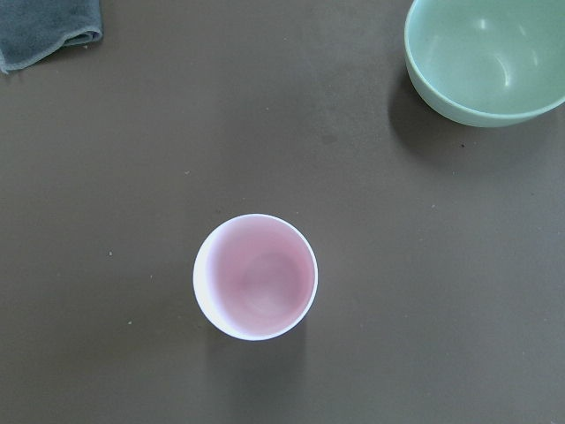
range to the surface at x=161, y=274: 34 centimeters.
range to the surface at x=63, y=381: 33 centimeters.
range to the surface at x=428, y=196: 33 centimeters.
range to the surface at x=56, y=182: 37 centimeters.
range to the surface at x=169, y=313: 33 centimeters.
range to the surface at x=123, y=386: 32 centimeters.
